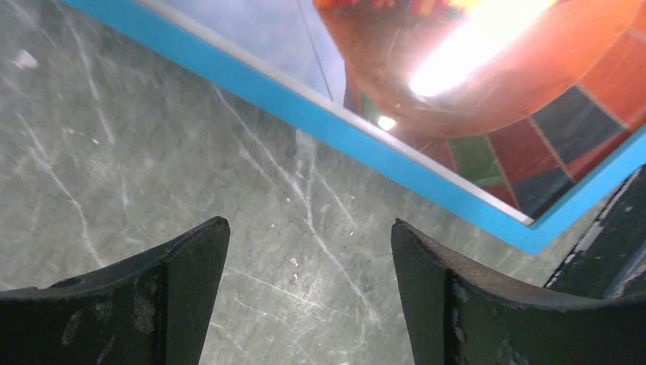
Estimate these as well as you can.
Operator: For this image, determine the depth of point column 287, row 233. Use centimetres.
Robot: Approx. 25.3 centimetres
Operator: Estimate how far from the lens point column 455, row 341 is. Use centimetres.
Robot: Approx. 7.9 centimetres
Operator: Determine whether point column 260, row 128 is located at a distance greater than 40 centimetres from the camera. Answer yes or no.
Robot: No
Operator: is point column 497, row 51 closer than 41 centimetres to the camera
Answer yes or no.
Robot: Yes
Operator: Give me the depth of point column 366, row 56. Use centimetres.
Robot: Approx. 21.6 centimetres
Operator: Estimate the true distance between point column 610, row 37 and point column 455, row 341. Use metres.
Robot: Approx. 0.234 metres
